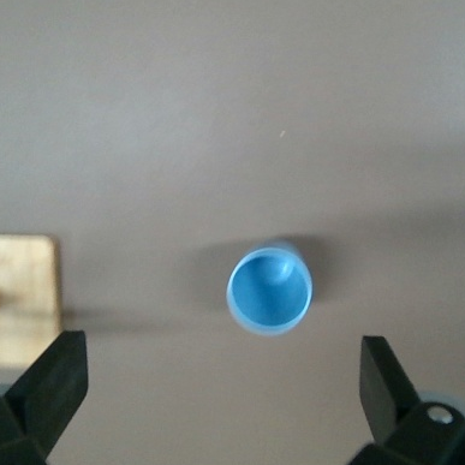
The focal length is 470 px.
Prompt: Tell me the gap between the fingertips and the light-blue cup. No need to be exact. Don't use digits.
Response: Three hundred seventy-nine millimetres.

